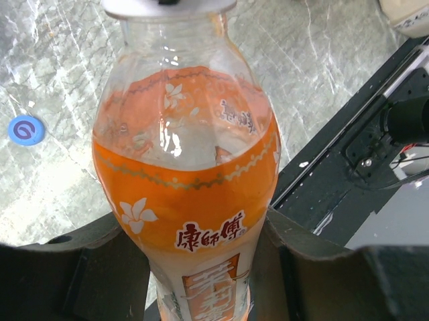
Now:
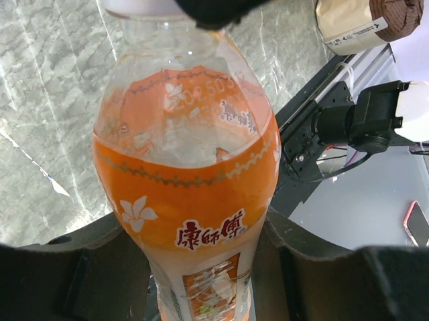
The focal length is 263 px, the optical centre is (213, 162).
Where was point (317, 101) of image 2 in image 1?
[386, 95]
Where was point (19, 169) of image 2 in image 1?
[85, 187]
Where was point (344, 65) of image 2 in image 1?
[423, 48]
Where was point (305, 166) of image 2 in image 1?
[375, 171]
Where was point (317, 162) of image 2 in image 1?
[391, 166]
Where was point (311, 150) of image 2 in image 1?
[381, 153]
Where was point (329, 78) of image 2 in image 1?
[403, 66]
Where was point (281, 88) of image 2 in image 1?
[338, 87]
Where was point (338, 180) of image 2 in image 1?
[422, 186]
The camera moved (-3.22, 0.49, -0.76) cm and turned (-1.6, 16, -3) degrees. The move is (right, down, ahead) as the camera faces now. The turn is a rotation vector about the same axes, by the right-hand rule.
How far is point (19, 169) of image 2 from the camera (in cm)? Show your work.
Same point in image 1: (85, 187)
Lens distortion: small
Corrected for the turn = (85, 187) rotated by (1.6, -16, 3) degrees = (-24, 174)
Shift in x = -24 - 19 = -43 px
Pixels from centre = -24 - 213 = -237 px
Depth = (focal length × move right - pixels from centre × move ahead) / shift = (263 × (-3.22) - (-237) × (-0.76)) / (-43) = (-846.86 - 180.12) / (-43) = -1026.98 / (-43) = 23.9 cm
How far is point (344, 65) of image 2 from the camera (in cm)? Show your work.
Same point in image 1: (423, 48)
Lens distortion: small
Corrected for the turn = (423, 48) rotated by (1.6, -16, 3) degrees = (329, 66)
Shift in x = 329 - 344 = -15 px
Pixels from centre = 329 - 213 = 116 px
Depth = (focal length × move right - pixels from centre × move ahead) / shift = (263 × (-3.22) - 116 × (-0.76)) / (-15) = (-846.86 - (-88.16)) / (-15) = -758.7 / (-15) = 50.6 cm
